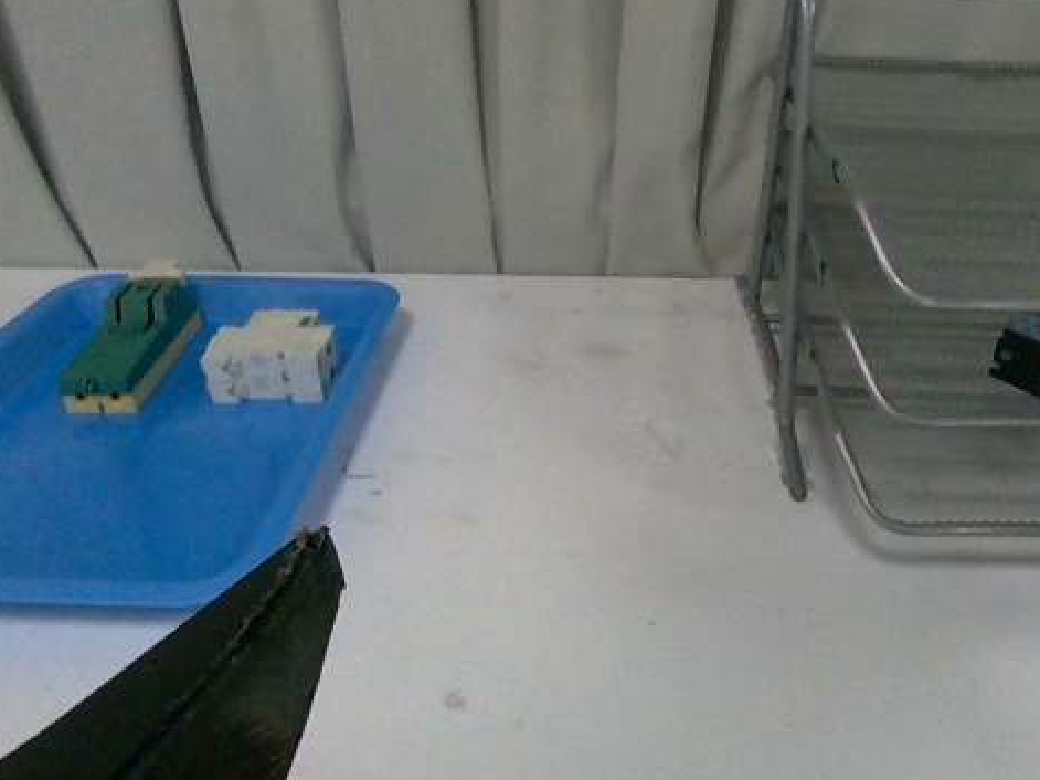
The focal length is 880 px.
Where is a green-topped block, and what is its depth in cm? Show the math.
Pixel: (129, 343)
Endpoints: (80, 414), (179, 279)
Size in the image = √((179 − 80)² + (414 − 279)²) = 167 px
Actual size ≈ 11.6 cm
Depth = focal length × actual size / size in the image = 880 × 11.6 / 167 = 61.1 cm
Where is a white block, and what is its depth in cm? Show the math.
Pixel: (274, 361)
Endpoints: (202, 355), (338, 355)
Size in the image = 338 − 202 = 136 px
Actual size ≈ 8.5 cm
Depth = focal length × actual size / size in the image = 880 × 8.5 / 136 = 55.0 cm
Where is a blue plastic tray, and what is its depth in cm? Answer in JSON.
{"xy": [29, 507], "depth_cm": 49.6}
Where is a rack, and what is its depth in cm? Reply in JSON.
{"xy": [791, 233], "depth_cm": 51.1}
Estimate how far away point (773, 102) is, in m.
0.63
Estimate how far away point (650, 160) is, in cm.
67.7
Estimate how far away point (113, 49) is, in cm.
63.7
